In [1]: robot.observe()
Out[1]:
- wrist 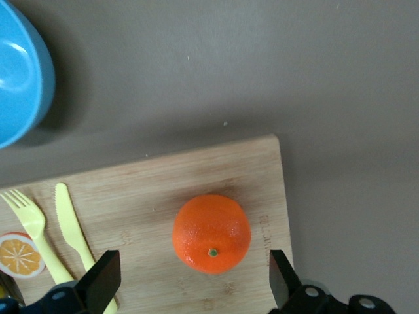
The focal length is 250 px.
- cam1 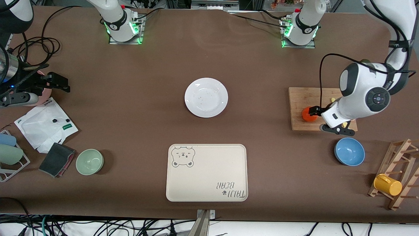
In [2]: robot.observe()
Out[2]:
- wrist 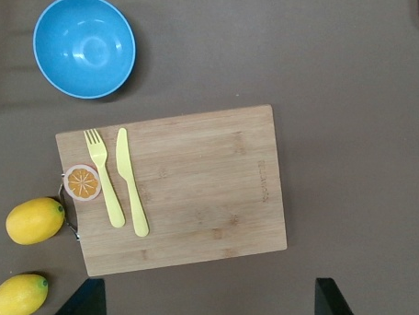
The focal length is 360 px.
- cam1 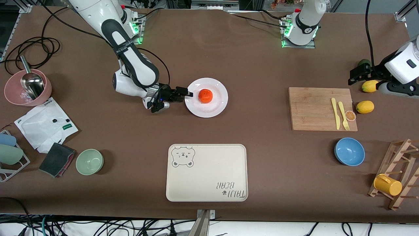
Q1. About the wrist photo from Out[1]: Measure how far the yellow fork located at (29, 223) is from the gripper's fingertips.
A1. Estimated at 21.0cm.

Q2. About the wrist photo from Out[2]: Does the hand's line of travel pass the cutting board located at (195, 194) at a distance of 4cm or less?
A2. No

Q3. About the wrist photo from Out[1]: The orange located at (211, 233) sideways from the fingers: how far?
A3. Looks like 1.0cm right.

